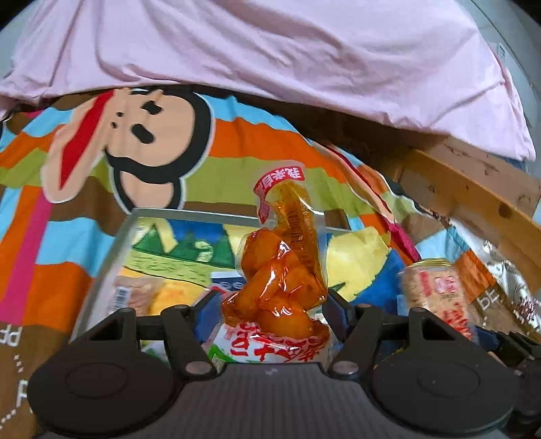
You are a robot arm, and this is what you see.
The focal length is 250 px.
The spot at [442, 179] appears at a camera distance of 44.1 centimetres.
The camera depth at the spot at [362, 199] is 43.9 centimetres.
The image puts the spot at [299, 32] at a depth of 37.7 centimetres.
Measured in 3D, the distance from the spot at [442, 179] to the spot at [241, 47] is 50.4 centimetres.
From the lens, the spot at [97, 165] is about 27.3 centimetres away.
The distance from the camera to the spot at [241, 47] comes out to 40.3 centimetres.
